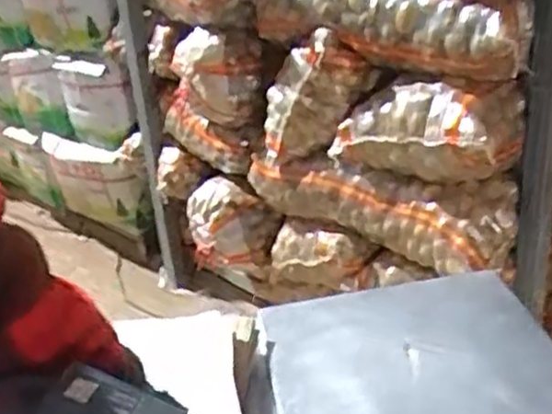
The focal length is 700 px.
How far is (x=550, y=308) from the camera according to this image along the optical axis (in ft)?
5.488

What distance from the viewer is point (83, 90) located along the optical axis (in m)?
2.629

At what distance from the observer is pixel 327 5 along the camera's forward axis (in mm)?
1451

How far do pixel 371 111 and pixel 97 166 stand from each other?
152.5 cm

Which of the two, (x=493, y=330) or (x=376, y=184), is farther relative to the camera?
(x=376, y=184)

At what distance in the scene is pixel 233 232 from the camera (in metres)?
1.947

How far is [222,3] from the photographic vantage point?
1836mm

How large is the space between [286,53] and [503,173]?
0.586 metres

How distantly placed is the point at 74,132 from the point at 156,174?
595 mm

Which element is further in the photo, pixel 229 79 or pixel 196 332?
pixel 229 79

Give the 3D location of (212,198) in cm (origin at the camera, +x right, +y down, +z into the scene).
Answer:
(-17.6, -2.5, 196.0)

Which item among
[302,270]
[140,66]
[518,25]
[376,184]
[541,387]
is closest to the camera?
[541,387]

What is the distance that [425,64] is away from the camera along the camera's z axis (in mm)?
1281

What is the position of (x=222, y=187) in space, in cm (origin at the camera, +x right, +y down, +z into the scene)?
(-15.4, -5.7, 200.4)

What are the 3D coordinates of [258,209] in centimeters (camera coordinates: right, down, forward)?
(-4.9, 0.6, 192.2)

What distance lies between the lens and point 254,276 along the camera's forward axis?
218.4cm

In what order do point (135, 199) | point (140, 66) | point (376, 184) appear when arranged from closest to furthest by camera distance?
point (376, 184), point (140, 66), point (135, 199)

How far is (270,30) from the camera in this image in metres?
1.690

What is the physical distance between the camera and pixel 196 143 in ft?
6.987

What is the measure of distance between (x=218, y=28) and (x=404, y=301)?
3.716 feet

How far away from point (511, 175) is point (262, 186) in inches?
25.73

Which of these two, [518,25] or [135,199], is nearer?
[518,25]

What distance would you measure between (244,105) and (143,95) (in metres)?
0.607
